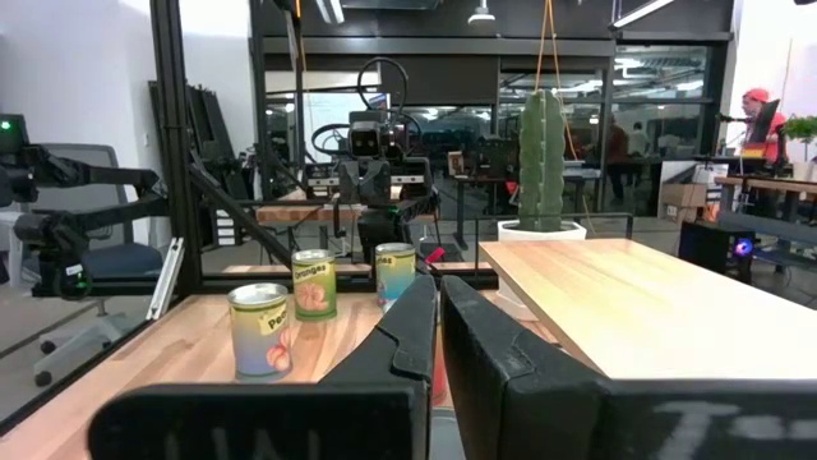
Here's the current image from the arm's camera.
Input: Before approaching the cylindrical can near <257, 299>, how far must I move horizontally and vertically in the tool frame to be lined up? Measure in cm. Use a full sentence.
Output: The in-plane displacement from the gripper axis to the cylindrical can near <257, 299> amounts to 17.8 cm left and 18.1 cm down.
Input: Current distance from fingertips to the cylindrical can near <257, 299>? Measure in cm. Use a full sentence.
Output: From the fingertips, the distance to the cylindrical can near <257, 299> comes to 40.4 cm.
